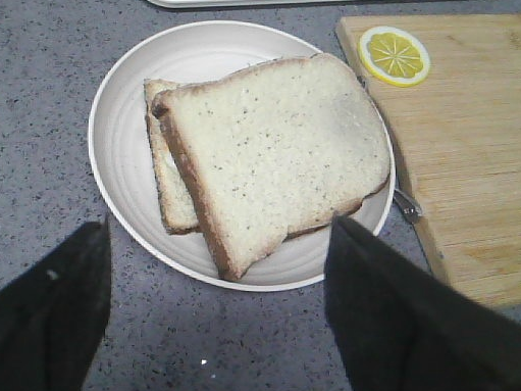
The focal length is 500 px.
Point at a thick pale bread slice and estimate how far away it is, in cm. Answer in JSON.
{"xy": [278, 144], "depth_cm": 30.1}
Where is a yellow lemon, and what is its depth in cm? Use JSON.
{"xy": [394, 55], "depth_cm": 39.5}
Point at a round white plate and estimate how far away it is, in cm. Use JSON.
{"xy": [194, 52], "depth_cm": 37.1}
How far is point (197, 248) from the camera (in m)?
0.30
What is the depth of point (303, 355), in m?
0.28
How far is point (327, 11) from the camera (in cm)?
43.9
